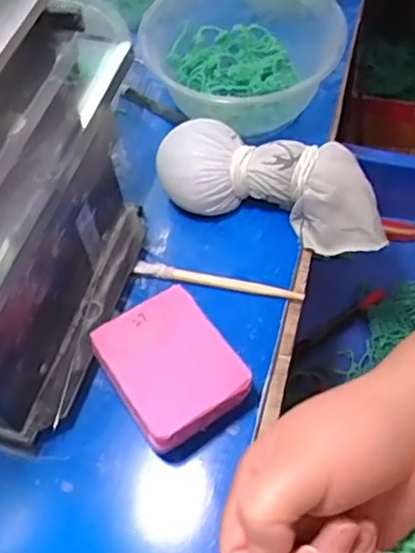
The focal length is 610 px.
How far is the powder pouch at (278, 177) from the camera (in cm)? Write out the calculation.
Opposite edges: (156, 167), (378, 208)
True size across the view ≈ 14.1 cm
Size in pixels = √((378 − 156)² + (208 − 167)²) = 226 px
Distance = focal length × true size / size in pixels = 610 × 14.1 / 226 = 38.1 cm
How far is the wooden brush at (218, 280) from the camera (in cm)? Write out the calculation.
Opposite edges: (135, 266), (304, 299)
True size across the view ≈ 10.4 cm
Size in pixels = √((304 − 135)² + (299 − 266)²) = 172 px
Distance = focal length × true size / size in pixels = 610 × 10.4 / 172 = 36.9 cm
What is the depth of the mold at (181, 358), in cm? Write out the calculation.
Opposite edges: (136, 305), (211, 424)
True size across the view ≈ 7.5 cm
Size in pixels = √((211 − 136)² + (424 − 305)²) = 141 px
Distance = focal length × true size / size in pixels = 610 × 7.5 / 141 = 32.4 cm
